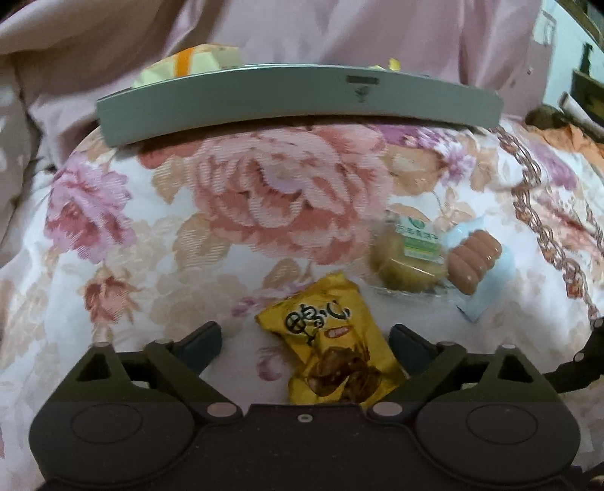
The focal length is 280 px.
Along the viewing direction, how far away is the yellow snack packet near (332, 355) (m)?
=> 0.132 meters
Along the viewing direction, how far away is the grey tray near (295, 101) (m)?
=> 0.165 meters
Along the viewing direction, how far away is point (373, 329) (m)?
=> 0.144 meters
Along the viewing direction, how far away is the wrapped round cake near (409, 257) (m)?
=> 0.161 meters
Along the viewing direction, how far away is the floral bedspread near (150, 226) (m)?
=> 0.182 meters
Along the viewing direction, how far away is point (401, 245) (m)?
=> 0.166 meters
